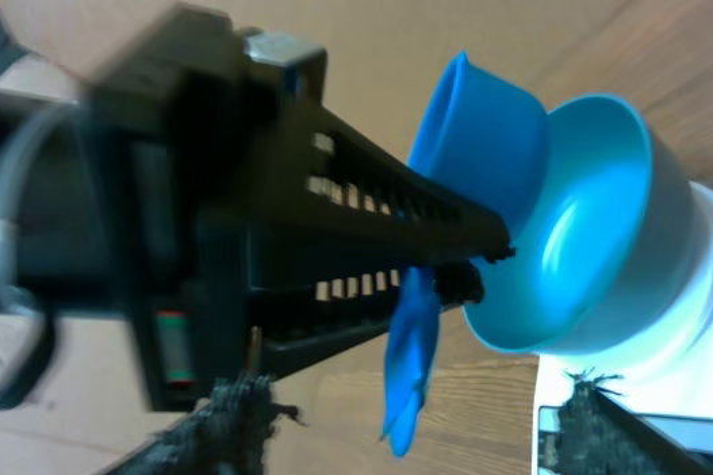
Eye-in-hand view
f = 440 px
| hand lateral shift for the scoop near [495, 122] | right by 2.6 centimeters |
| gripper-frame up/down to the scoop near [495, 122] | up by 4.5 centimeters |
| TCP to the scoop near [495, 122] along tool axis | 8.7 centimeters |
